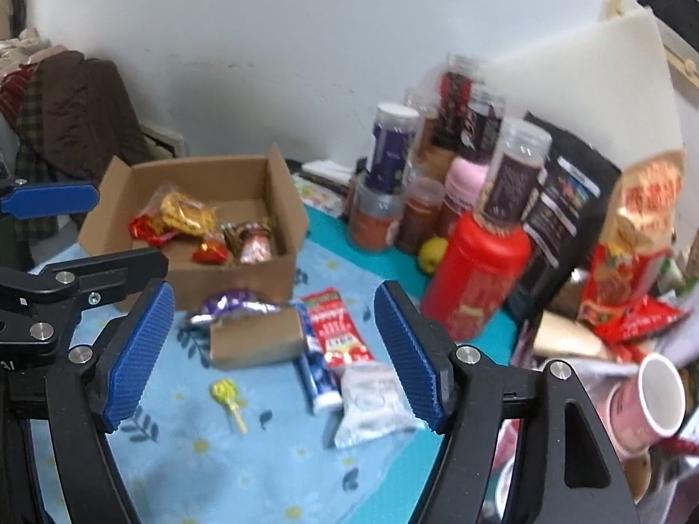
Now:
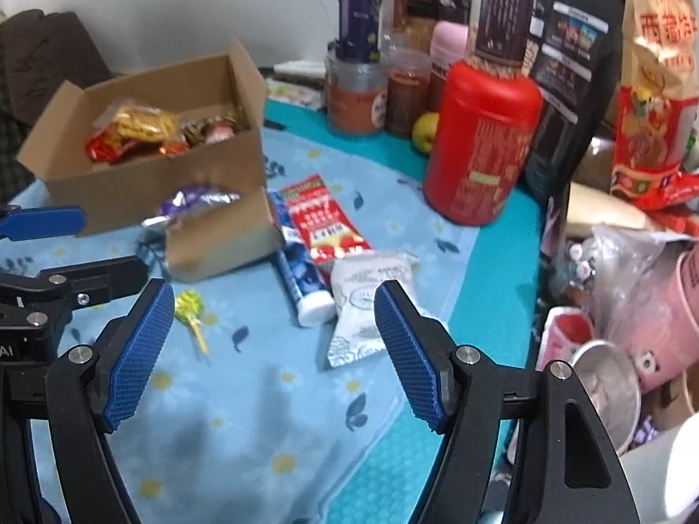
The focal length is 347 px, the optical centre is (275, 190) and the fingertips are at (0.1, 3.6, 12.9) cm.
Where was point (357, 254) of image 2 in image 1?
[363, 364]
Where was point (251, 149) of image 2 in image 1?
[287, 268]
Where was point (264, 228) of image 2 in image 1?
[295, 341]
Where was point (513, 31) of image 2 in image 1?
[516, 202]
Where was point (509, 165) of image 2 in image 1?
[492, 301]
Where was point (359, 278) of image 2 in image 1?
[363, 386]
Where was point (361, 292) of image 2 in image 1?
[364, 397]
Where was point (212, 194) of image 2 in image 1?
[252, 302]
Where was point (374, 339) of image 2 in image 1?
[369, 430]
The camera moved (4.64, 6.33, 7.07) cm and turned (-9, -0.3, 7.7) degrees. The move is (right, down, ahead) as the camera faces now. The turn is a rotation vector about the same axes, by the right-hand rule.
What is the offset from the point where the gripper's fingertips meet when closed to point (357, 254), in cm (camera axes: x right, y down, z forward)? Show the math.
Same point in image 1: (363, 364)
Lens distortion: too large to triangulate
Depth ≈ 27.1 cm
Right of the camera ≈ 6.6 cm
Down from the camera ≈ 5.2 cm
Offset = (right, down, depth) - fingertips = (6.6, 5.2, 27.1) - (0.1, 3.6, 12.9) = (6.5, 1.6, 14.2) cm
Between the fingers? no
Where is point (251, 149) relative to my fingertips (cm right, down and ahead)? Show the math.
Same point in image 1: (287, 268)
Lens distortion: small
Without the rotation = (287, 268) rotated by (9, 0.3, -7.7) degrees = (295, 210)
Disparity in y = 210 - 149 = 61 px
Pixels from centre = 210 - 190 = 20 px
Depth = (focal length × move down - pixels from centre × move ahead) / disparity = (347 × 6.33 - 20 × 7.07) / 61 = (2196.51 - 141.4) / 61 = 2055.11 / 61 = 33.7 cm
Right of the camera = (x - centre x) × depth / focal length = (251 - 275) × 33.7 / 347 = -2.3 cm
Down from the camera = (y - centre y) × depth / focal length = (149 - 190) × 33.7 / 347 = -4.0 cm
Offset = (right, down, depth) - fingertips = (-2.3, -4.0, 33.7) - (0.1, 3.6, 12.9) = (-2.4, -7.6, 20.8) cm
Between the fingers? no
